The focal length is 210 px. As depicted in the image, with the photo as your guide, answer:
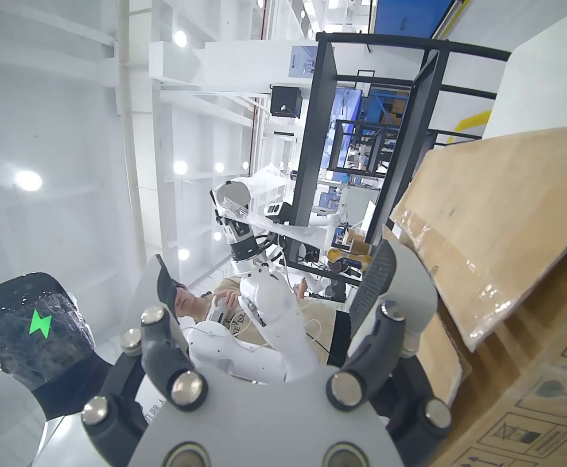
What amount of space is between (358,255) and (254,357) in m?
0.475

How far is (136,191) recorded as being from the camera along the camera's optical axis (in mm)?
3254

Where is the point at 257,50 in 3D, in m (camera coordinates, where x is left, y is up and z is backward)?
(0.256, 2.755, -3.028)

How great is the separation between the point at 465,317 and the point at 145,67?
13.319 feet

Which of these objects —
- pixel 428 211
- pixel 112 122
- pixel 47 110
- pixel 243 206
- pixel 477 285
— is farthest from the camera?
pixel 112 122

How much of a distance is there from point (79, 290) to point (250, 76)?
13.400 feet

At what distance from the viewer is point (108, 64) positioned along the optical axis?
9.009 ft

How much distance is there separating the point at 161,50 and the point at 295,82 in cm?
189.0

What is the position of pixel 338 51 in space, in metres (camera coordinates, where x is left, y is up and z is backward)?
(-0.952, 2.749, -3.009)

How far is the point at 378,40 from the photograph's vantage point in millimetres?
566

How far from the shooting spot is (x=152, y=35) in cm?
271.0

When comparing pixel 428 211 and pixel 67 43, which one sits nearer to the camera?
pixel 428 211

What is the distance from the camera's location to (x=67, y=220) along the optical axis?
2778 mm

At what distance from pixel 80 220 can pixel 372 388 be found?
3970 mm

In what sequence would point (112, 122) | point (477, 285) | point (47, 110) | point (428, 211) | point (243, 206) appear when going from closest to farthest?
point (477, 285), point (428, 211), point (243, 206), point (47, 110), point (112, 122)

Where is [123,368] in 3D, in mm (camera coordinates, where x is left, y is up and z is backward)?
(52, -46, -73)

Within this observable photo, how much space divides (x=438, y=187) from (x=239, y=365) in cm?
54.8

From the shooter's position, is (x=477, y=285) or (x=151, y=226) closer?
(x=477, y=285)

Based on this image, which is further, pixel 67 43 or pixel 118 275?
pixel 118 275

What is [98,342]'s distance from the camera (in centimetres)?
343.1

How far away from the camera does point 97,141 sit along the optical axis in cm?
289.5

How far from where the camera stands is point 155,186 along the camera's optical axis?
3.198m

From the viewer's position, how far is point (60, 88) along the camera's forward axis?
2374mm
